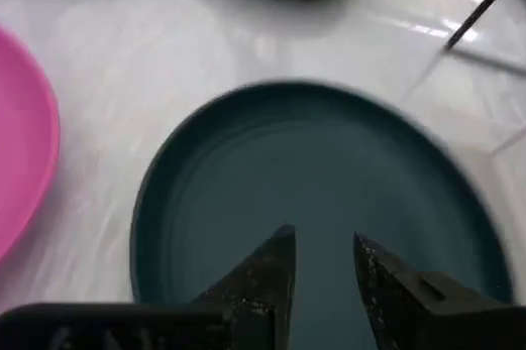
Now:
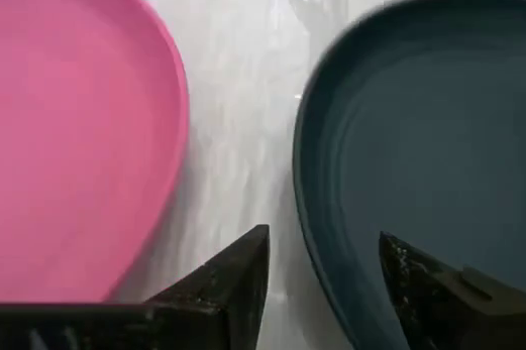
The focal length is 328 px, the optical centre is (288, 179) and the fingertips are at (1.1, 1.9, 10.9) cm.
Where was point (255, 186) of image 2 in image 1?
[116, 223]
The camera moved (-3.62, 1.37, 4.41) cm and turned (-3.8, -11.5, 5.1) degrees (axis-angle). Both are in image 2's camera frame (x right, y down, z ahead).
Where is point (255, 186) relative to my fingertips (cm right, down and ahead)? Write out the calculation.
Match in image 1: (116, 223)
Lens distortion: small
With the camera's turn undone = (116, 223) rotated by (3.8, 11.5, -5.1) degrees = (197, 210)
Parallax in x = 197 - 255 = -58 px
Pixels from centre = 197 - 288 = -91 px
Depth = (focal length × move right - pixels from centre × move ahead) / parallax = (328 × (-3.62) - (-91) × 4.41) / (-58) = (-1187.36 - (-401.31)) / (-58) = -786.05 / (-58) = 13.6 cm
Right of the camera = (x - centre x) × depth / focal length = (255 - 288) × 13.6 / 328 = -1.4 cm
Down from the camera = (y - centre y) × depth / focal length = (186 - 179) × 13.6 / 328 = 0.3 cm
From the fingertips = (right, down, depth) - fingertips = (-1.4, 0.3, 13.6) - (1.1, 1.9, 10.9) = (-2.5, -1.6, 2.7) cm
If I closed now, would that point be between the fingertips? no
